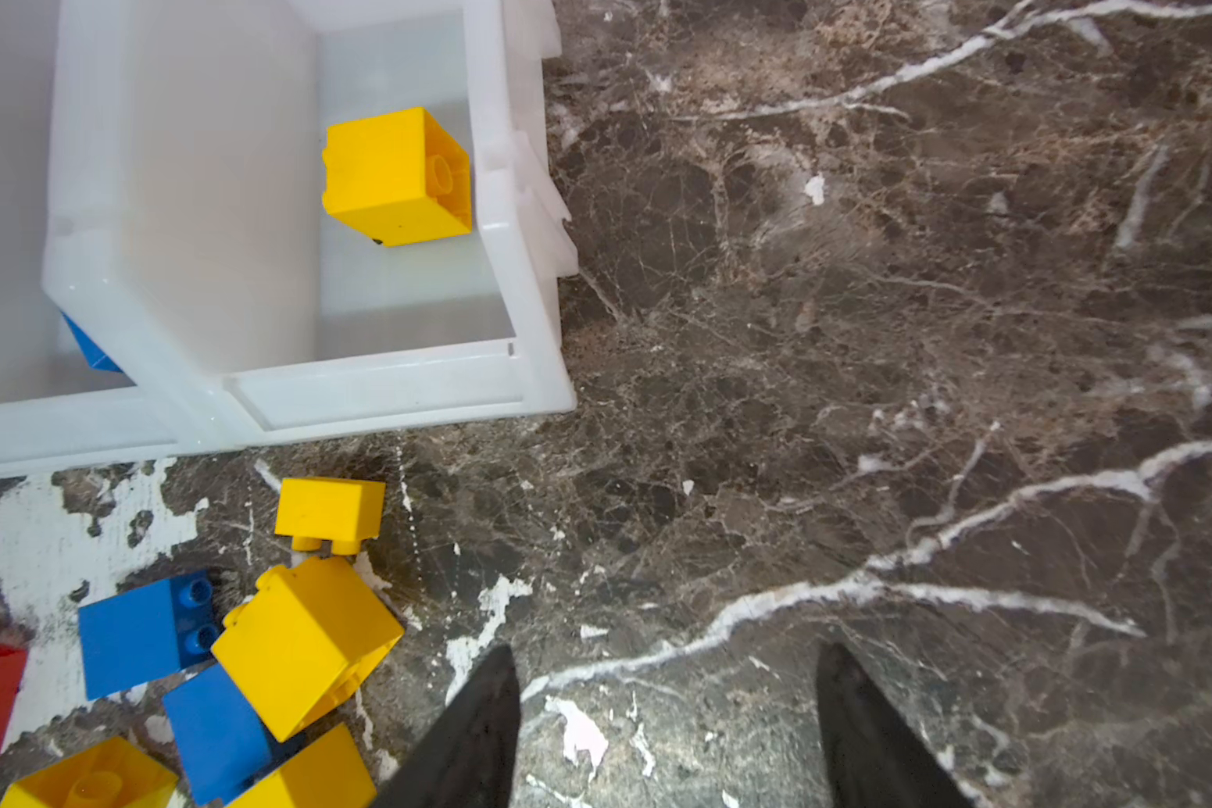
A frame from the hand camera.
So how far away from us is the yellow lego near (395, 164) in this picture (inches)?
7.3 in

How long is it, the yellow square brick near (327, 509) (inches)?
1.4 in

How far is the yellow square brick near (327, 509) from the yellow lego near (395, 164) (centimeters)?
11.8 cm

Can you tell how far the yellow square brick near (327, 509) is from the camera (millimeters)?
193 mm

